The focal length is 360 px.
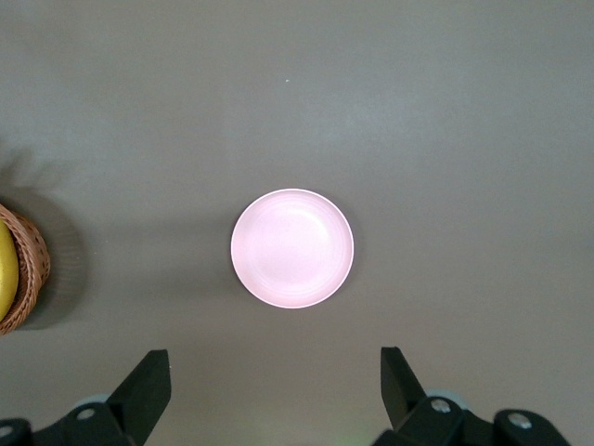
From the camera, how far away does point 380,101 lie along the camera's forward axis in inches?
22.18

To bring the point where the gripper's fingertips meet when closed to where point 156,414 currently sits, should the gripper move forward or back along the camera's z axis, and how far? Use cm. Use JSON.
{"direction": "back", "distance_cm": 3.0}

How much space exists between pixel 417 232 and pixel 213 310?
37.1 cm

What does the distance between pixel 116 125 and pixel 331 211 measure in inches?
14.61

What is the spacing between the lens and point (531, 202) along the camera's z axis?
0.586 meters

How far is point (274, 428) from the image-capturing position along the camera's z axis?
655 mm

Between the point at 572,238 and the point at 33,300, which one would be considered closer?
the point at 33,300

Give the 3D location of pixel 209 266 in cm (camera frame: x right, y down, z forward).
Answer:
(-15.2, 7.0, 60.8)

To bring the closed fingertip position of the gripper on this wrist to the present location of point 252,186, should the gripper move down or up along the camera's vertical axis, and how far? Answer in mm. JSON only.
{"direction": "up", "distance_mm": 122}

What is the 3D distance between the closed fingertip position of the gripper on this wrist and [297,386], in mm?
531

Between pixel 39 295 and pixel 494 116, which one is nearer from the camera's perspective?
pixel 494 116

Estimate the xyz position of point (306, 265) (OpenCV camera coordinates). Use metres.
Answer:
(0.012, 0.067, 0.596)

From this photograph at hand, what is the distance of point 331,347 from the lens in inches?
24.76

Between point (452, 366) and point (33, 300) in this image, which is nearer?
point (33, 300)

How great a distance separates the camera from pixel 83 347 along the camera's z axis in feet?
2.077

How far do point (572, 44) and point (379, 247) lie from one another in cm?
42.9

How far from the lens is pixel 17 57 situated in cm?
55.7

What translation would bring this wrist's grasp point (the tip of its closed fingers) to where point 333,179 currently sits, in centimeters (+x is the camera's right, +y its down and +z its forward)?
(6.6, -13.2, 41.9)

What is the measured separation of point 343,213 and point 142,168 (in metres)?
0.337

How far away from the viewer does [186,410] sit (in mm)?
651

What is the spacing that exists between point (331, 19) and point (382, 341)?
1.749ft

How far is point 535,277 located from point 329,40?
519mm

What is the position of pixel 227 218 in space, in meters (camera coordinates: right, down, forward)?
(-0.118, -0.009, 0.595)

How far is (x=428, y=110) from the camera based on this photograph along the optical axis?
0.565m

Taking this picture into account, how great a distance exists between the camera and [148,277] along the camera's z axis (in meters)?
0.612
